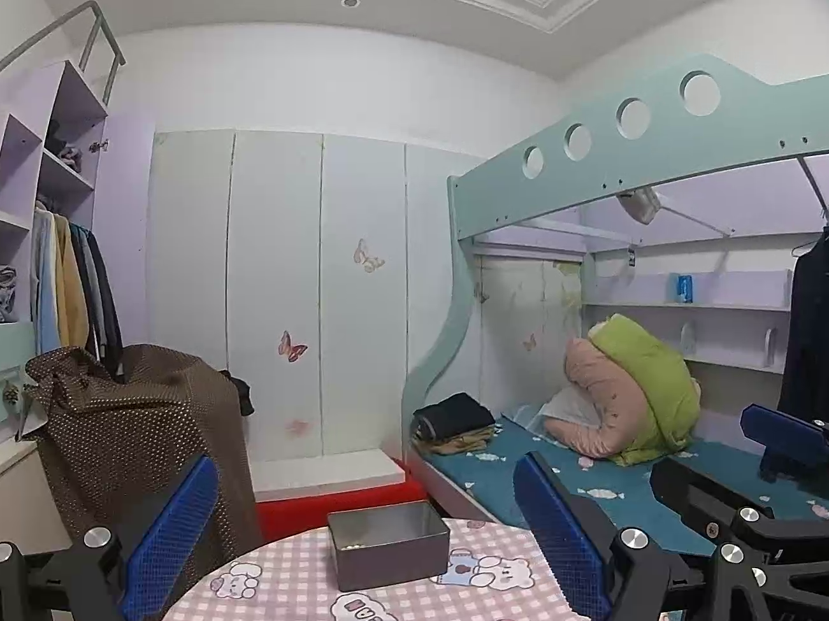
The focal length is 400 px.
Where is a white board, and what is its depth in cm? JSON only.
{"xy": [276, 167], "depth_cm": 159.5}
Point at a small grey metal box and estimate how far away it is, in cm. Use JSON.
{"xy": [386, 544], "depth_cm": 42.8}
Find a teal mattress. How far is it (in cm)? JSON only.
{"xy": [623, 493], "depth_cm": 107.8}
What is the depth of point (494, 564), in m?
0.460
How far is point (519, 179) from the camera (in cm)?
129.9
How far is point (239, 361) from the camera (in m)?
1.629
